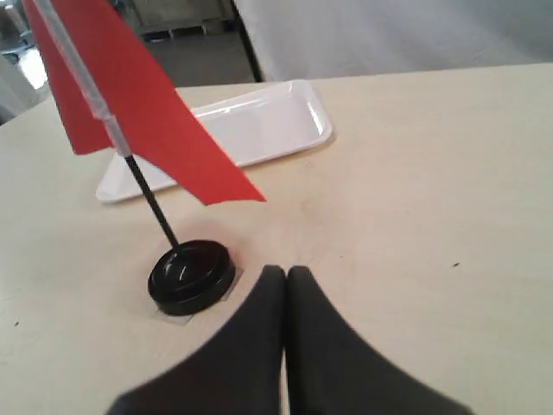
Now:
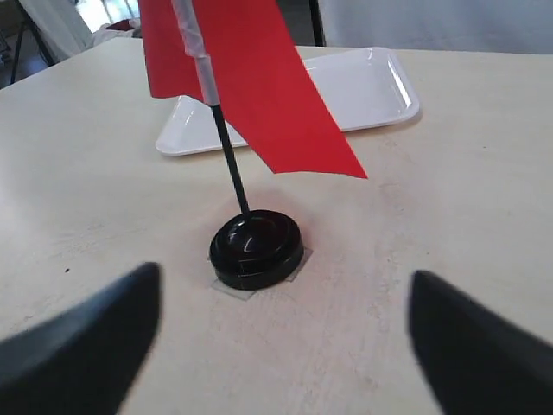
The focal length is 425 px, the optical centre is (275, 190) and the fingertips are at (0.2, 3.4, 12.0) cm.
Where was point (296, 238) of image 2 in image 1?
[226, 261]
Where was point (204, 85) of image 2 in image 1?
[114, 141]
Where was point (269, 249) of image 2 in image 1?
[201, 274]
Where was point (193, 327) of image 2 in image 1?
[136, 357]
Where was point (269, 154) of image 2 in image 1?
[196, 190]
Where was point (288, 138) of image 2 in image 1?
[203, 174]
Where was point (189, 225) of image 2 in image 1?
[130, 264]
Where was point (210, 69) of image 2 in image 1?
[117, 127]
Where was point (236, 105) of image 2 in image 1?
[155, 152]
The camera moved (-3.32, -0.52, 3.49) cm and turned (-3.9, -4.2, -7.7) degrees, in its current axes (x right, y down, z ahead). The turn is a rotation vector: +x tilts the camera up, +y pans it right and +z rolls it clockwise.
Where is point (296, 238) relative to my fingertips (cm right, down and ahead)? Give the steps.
Same point in image 1: (226, 261)
Lens distortion: small
With the camera's turn undone = (226, 261) rotated by (3.9, 4.2, 7.7) degrees = (251, 226)
Disparity in x = 251 − 296 = -45 px
Pixels from centre = 251 − 275 = -24 px
Depth = (focal length × move right − pixels from centre × move ahead) ÷ disparity = (425 × (-3.32) − (-24) × 3.49) ÷ (-45) = (-1411 − (-83.76)) ÷ (-45) = -1327.24 ÷ (-45) = 29.5 cm
Right of the camera = (x − centre x) × depth ÷ focal length = (296 − 275) × 29.5 ÷ 425 = 1.5 cm
Down from the camera = (y − centre y) × depth ÷ focal length = (238 − 190) × 29.5 ÷ 425 = 3.3 cm
From the fingertips = (right, down, depth) − fingertips = (1.5, 3.3, 29.5) − (0.2, 3.4, 12.0) = (1.3, -0.1, 17.5) cm
Between the fingers? no
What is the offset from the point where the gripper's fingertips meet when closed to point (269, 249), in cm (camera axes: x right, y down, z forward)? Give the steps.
Same point in image 1: (201, 274)
Lens distortion: small
With the camera's turn undone = (201, 274) rotated by (3.9, 4.2, 7.7) degrees = (225, 235)
Disparity in x = 225 − 269 = -44 px
Pixels from centre = 225 − 275 = -50 px
Depth = (focal length × move right − pixels from centre × move ahead) ÷ disparity = (425 × (-3.32) − (-50) × 3.49) ÷ (-44) = (-1411 − (-174.5)) ÷ (-44) = -1236.5 ÷ (-44) = 28.1 cm
Right of the camera = (x − centre x) × depth ÷ focal length = (269 − 275) × 28.1 ÷ 425 = -0.4 cm
Down from the camera = (y − centre y) × depth ÷ focal length = (249 − 190) × 28.1 ÷ 425 = 3.9 cm
From the fingertips = (right, down, depth) − fingertips = (-0.4, 3.9, 28.1) − (0.2, 3.4, 12.0) = (-0.6, 0.5, 16.1) cm
Between the fingers? no
